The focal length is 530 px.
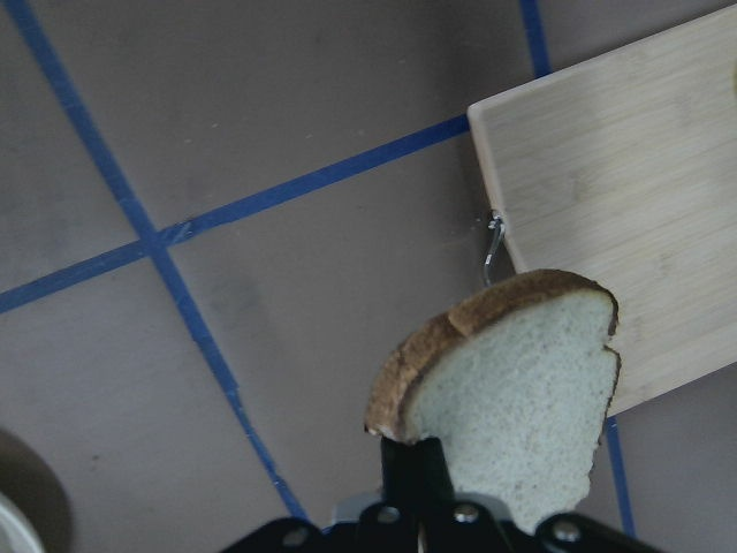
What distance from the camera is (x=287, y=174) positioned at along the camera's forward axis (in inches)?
11.45

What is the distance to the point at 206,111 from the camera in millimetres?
271

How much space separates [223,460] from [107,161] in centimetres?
19.7

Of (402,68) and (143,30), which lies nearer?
(143,30)

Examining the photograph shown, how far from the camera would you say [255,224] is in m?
0.297

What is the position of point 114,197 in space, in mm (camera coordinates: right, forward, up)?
(-136, 277, 39)

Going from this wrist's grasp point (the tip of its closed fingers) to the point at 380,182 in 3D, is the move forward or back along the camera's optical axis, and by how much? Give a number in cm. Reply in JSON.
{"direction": "forward", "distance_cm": 14.3}

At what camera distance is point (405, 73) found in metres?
0.285

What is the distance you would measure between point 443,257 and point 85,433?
24.1cm

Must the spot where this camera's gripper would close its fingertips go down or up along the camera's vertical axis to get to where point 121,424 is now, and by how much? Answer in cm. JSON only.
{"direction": "down", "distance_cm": 3.2}

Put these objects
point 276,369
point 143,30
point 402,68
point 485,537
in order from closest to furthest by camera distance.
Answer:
point 485,537 → point 143,30 → point 402,68 → point 276,369

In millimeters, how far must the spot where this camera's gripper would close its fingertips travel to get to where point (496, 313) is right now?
54

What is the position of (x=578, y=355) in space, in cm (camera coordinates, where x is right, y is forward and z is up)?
(6.8, 17.8, -2.8)

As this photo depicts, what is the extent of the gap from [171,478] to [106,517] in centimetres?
4.9

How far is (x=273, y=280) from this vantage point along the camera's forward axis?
31.0 cm

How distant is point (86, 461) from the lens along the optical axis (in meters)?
0.326

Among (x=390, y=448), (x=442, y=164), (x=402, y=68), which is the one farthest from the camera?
(x=442, y=164)

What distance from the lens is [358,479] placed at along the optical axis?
0.374 metres

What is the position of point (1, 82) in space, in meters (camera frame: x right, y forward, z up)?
(-0.176, 0.249, 0.090)

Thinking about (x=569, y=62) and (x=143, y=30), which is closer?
(x=143, y=30)

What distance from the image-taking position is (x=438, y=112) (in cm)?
29.6

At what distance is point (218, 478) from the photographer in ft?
1.146

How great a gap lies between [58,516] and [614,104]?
419mm

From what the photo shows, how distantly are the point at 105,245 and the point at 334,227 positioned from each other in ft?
0.405

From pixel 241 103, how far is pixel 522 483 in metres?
0.219

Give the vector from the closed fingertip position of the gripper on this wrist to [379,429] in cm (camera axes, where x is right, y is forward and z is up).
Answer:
(-1.0, 0.2, 1.3)

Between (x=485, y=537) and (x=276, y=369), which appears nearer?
(x=485, y=537)
